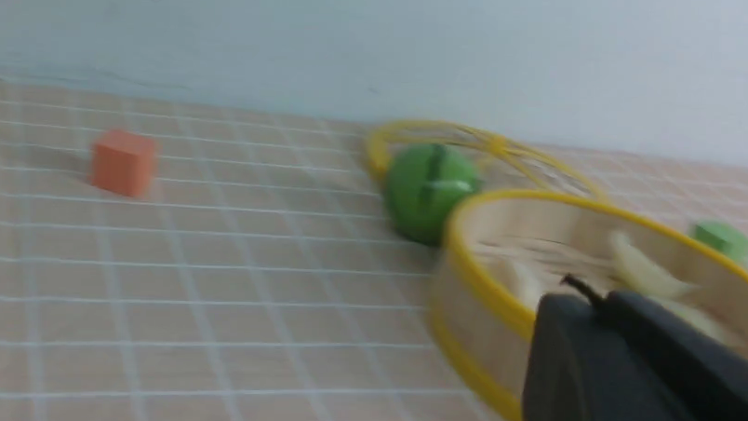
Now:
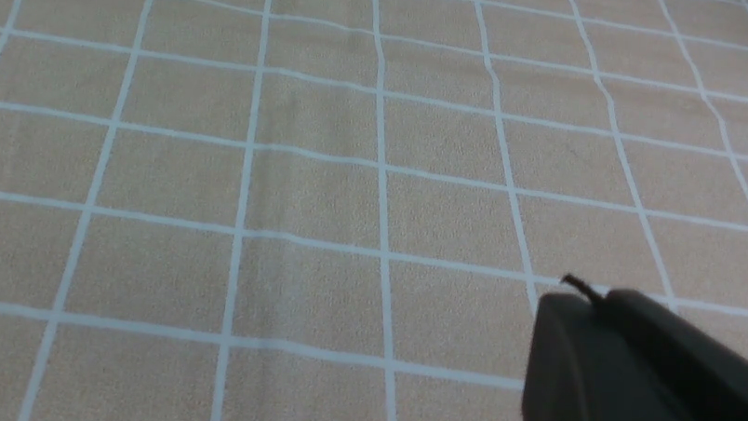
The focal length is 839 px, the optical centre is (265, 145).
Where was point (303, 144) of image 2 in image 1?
out of view
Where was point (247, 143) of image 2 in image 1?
out of view
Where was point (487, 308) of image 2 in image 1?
out of view
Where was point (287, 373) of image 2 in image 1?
out of view
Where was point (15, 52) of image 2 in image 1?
out of view
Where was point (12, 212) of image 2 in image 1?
out of view
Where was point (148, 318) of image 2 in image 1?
out of view
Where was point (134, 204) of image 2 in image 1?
out of view
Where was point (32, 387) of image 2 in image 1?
out of view
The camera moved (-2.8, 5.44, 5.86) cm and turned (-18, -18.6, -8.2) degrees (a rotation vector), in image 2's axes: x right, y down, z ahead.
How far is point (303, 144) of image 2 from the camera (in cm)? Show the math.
Match in image 1: out of view, so can't triangulate
Estimated depth ≈ 30.0 cm
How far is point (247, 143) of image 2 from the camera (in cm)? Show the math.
Match in image 1: out of view, so can't triangulate
Estimated depth ≈ 29.5 cm
